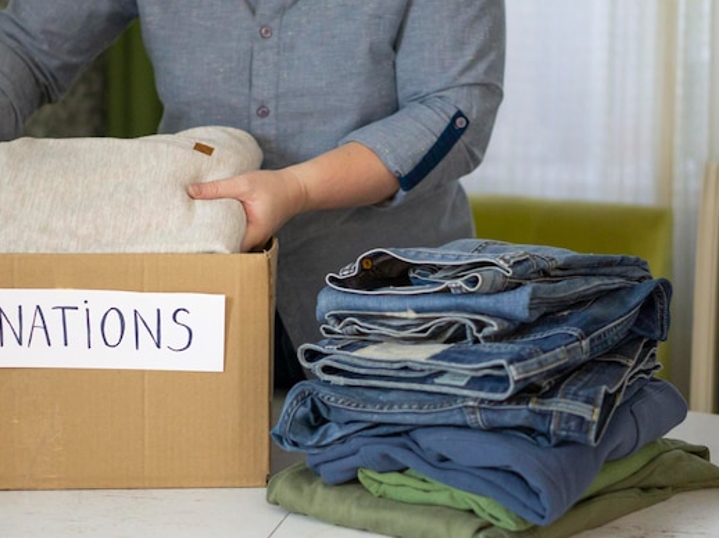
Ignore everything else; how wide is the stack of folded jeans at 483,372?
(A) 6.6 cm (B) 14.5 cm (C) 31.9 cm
C
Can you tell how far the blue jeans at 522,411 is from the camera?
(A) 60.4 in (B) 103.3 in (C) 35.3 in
A
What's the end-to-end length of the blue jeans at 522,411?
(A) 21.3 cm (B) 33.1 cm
B
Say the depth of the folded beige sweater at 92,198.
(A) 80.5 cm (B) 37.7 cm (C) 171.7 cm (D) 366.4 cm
C
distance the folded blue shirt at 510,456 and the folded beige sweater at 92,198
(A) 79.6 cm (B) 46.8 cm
B
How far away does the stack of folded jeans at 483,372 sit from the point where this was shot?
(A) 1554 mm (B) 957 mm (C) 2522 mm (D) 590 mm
A
